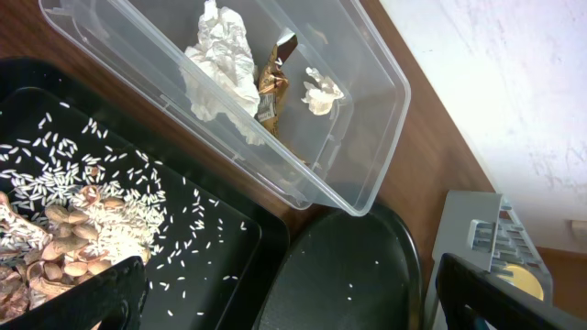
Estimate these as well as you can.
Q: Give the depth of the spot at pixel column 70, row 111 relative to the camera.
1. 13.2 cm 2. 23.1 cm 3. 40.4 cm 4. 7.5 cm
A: 2
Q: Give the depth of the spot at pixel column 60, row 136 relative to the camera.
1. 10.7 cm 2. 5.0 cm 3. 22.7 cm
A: 3
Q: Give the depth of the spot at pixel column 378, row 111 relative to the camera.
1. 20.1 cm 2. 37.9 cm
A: 2
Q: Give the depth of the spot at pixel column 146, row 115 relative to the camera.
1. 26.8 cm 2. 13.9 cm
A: 1
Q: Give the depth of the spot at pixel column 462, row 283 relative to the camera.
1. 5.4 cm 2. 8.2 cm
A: 2
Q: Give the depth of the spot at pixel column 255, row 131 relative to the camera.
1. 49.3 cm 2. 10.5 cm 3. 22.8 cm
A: 3
